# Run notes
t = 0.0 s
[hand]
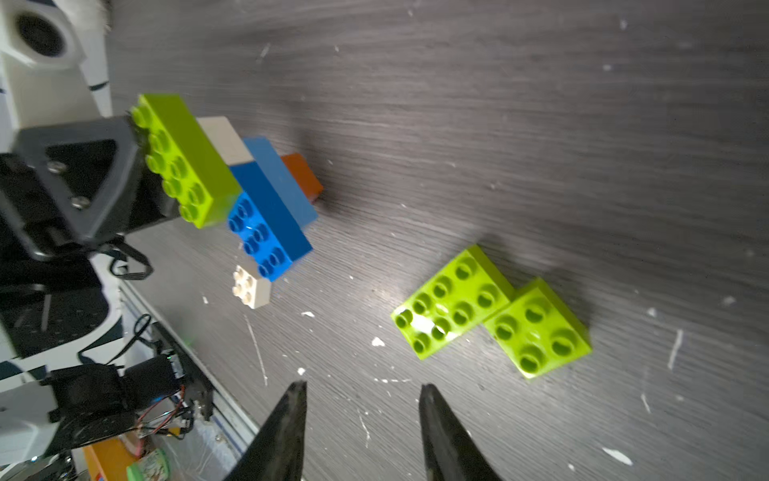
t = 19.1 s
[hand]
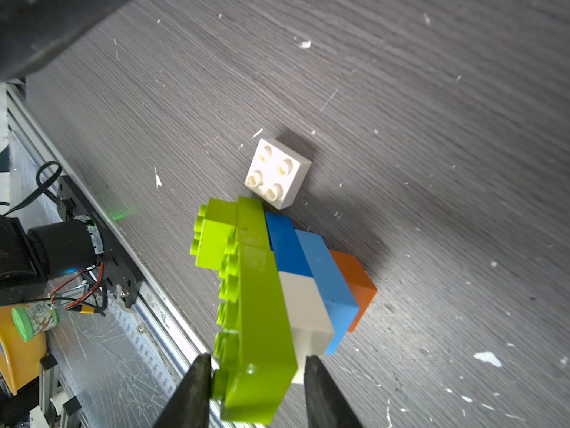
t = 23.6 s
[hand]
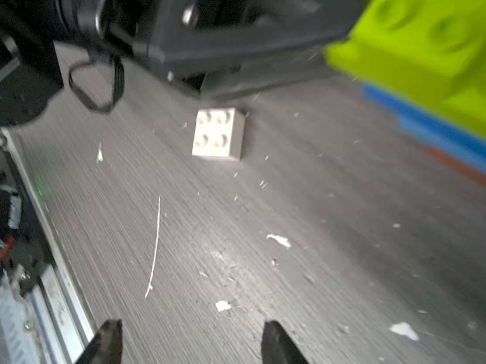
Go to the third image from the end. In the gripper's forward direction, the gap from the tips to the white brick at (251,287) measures 15.3 cm.
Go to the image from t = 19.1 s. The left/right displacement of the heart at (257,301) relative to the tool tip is 0.9 cm to the left.
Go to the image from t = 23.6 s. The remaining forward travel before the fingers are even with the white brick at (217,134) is 13.6 cm.
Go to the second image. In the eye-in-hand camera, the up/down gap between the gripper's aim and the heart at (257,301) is 2.3 cm up.
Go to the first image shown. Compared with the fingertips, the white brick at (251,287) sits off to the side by 12.5 cm to the left.
